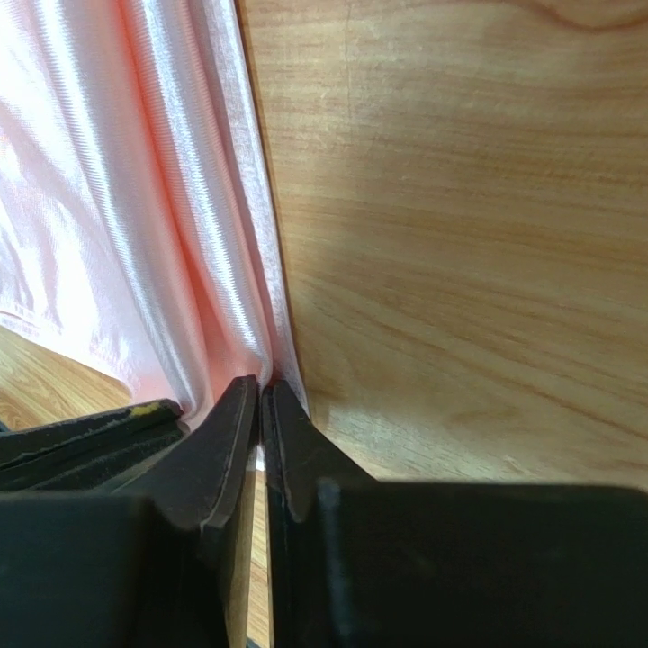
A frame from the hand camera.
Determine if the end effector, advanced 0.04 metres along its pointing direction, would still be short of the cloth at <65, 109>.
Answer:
Yes
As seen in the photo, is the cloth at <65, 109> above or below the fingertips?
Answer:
Above
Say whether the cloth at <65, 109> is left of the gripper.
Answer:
Yes
